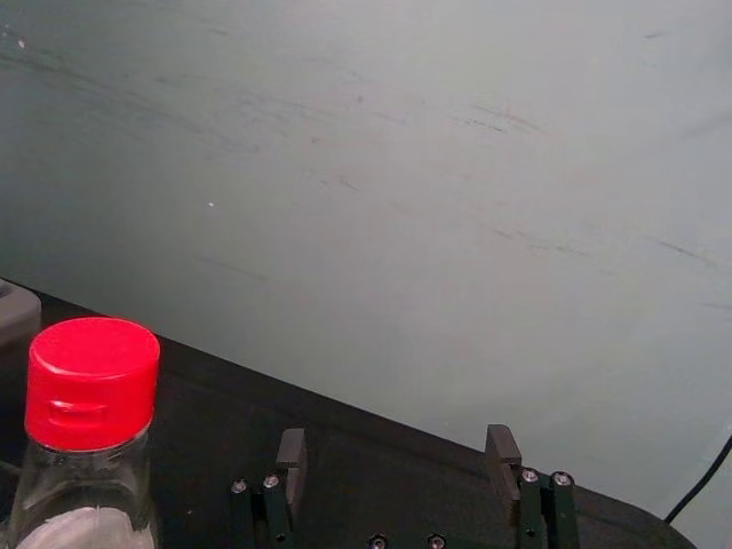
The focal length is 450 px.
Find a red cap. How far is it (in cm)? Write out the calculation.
Location: (93, 368)
Opposite edges: (88, 449), (96, 317)
Apparent size = sqrt((96 - 88)**2 + (449 - 317)**2) = 132 px
Actual size ~ 3.3 cm
Distance from the camera = focal length * actual size / apparent size = 450 * 3.3 / 132 = 11.2 cm
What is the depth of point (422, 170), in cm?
61.5
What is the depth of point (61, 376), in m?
0.10
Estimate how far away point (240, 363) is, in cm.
76.5
